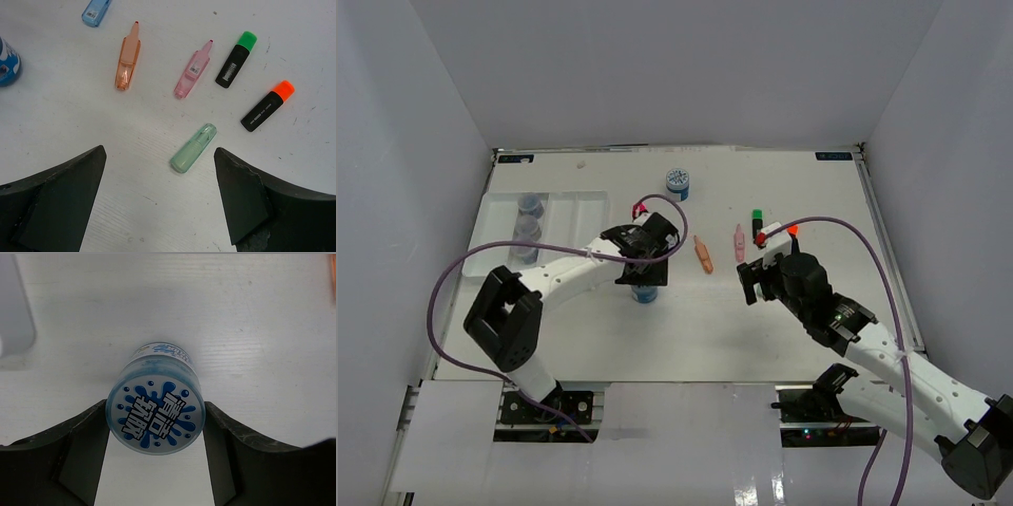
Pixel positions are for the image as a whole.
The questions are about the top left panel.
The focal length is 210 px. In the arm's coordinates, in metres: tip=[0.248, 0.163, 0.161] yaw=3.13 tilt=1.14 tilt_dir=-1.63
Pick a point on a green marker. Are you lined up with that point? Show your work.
Green marker: at (193, 147)
Where the gripper would land if lowered straight down: (152, 166)
Offset right in the image ≈ 0.057 m
Offset up in the image ≈ 0.026 m
Image right, in the arm's axes = (cos(yaw), sin(yaw)) = (cos(3.13), sin(3.13)) = (-1.000, 0.012)
Image up, in the arm's axes = (-sin(yaw), cos(yaw)) = (-0.012, -1.000)
Move = offset right × image right + offset up × image up = 0.057 × (-1.000, 0.012) + 0.026 × (-0.012, -1.000) = (-0.057, -0.025) m
New position = tip + move = (0.248, 0.163) + (-0.057, -0.025) = (0.191, 0.138) m
Length of the move = √((-0.057)² + (-0.025)²) = 0.062 m
Lined up (within 0.02 m)? 0.062 ≥ 0.02, so no
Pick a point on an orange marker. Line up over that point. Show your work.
Orange marker: at (128, 58)
Where the gripper would land if lowered straight down: (152, 166)
Offset right in the image ≈ -0.041 m
Offset up in the image ≈ 0.158 m
Image right, in the arm's axes = (cos(yaw), sin(yaw)) = (cos(3.13), sin(3.13)) = (-1.000, 0.012)
Image up, in the arm's axes = (-sin(yaw), cos(yaw)) = (-0.012, -1.000)
Move = offset right × image right + offset up × image up = -0.041 × (-1.000, 0.012) + 0.158 × (-0.012, -1.000) = (0.039, -0.158) m
New position = tip + move = (0.248, 0.163) + (0.039, -0.158) = (0.287, 0.005) m
Length of the move = √(0.039² + (-0.158)²) = 0.163 m
Already lined up (within 0.02 m)? 0.163 ≥ 0.02, so no
